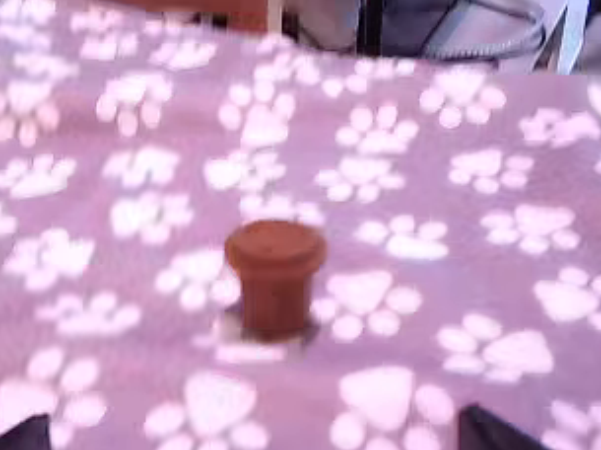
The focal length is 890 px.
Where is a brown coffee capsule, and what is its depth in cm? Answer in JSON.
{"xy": [276, 257], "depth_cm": 25.3}
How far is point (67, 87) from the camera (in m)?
0.395
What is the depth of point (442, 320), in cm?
27.1
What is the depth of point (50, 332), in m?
0.270
